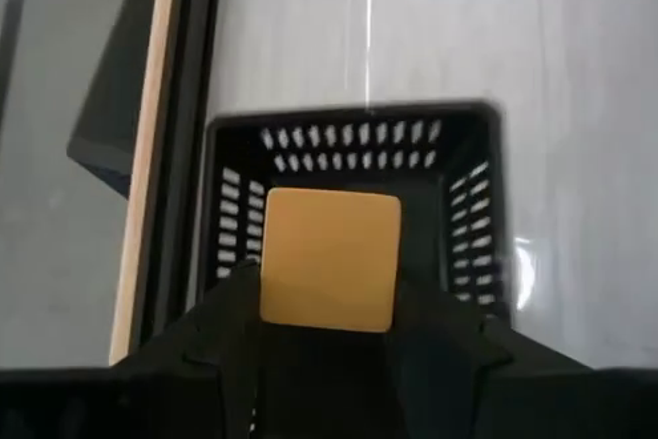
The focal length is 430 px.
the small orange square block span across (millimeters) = 30
